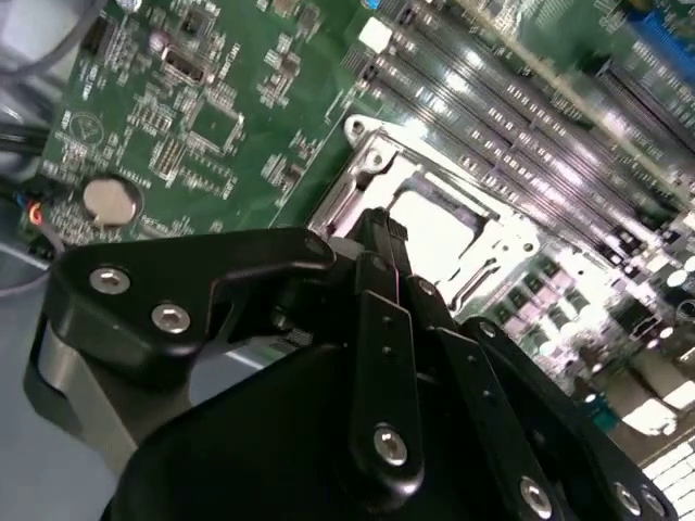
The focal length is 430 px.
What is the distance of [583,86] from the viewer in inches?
6.31

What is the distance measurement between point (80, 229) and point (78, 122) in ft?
0.152

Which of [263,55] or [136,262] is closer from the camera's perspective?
[136,262]

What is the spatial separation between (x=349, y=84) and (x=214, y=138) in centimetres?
5.5

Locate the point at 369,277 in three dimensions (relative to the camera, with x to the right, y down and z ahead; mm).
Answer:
(6, 5, 114)

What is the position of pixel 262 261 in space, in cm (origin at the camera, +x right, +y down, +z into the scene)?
(-1.9, 0.1, 9.9)

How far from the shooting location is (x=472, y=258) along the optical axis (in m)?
0.188

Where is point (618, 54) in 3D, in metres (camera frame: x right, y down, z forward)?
(0.100, -0.074, 0.156)

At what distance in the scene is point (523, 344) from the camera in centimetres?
22.1

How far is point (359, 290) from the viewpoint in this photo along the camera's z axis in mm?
106

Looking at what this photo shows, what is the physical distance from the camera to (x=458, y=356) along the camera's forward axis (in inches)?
3.74

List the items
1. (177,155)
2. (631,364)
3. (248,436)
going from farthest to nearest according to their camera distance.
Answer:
(631,364)
(177,155)
(248,436)

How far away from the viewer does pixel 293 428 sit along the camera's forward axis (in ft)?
0.225

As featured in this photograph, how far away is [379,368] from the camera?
0.079 metres

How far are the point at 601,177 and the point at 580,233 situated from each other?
27mm

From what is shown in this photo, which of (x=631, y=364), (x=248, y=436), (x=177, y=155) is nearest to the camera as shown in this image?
(x=248, y=436)

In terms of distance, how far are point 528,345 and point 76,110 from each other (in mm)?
228

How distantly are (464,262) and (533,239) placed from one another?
3.3 cm

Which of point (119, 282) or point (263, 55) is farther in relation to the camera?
point (263, 55)

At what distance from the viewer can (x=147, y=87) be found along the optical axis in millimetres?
156

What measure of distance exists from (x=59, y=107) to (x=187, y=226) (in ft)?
0.206

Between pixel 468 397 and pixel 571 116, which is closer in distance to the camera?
pixel 468 397

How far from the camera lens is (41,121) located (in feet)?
0.569
